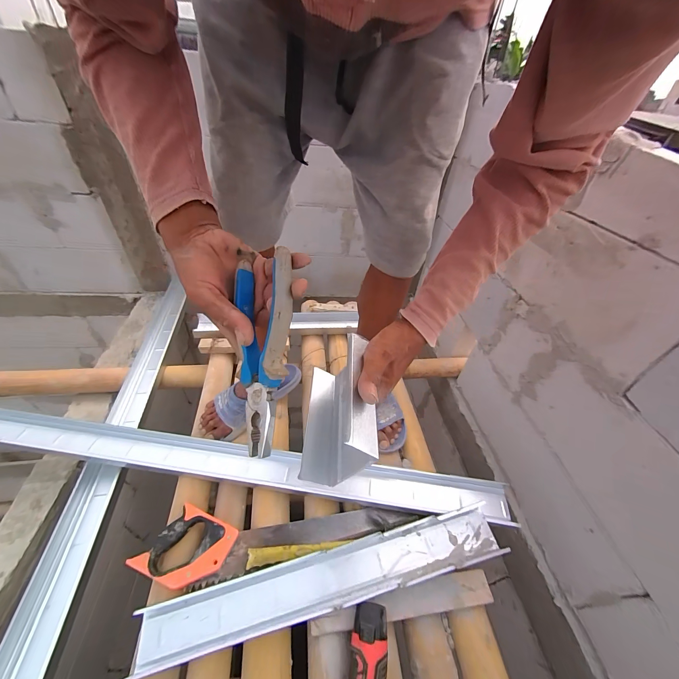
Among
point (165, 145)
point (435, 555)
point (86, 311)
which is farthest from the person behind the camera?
point (86, 311)

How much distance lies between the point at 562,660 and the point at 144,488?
1200 mm

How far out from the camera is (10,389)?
0.794 m

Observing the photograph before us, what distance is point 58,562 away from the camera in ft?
1.765

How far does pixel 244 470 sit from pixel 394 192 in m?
0.608

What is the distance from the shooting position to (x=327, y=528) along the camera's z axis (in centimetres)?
57.1

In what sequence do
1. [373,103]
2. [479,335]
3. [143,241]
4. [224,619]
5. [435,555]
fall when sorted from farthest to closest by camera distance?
[143,241], [479,335], [435,555], [224,619], [373,103]

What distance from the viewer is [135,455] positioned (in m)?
0.634

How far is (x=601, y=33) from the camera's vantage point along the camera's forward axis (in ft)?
0.565

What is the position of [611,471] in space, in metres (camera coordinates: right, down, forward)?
(0.477, 0.232, 0.510)

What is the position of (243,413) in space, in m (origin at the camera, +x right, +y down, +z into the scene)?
(-0.225, 0.174, 0.678)

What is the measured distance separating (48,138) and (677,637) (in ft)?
5.861

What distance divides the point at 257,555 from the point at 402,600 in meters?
0.255

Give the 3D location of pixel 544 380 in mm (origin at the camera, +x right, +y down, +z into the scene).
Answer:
(463, 91, 654)

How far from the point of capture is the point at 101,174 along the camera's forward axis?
3.097 ft

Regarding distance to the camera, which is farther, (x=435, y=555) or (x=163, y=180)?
(x=435, y=555)

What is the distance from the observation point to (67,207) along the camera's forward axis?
1000 millimetres

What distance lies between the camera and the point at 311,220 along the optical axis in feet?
3.769

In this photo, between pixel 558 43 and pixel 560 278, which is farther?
pixel 560 278

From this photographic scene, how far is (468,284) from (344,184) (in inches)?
37.62

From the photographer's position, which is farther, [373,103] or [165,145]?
[373,103]

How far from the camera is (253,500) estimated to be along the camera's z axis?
0.624 m
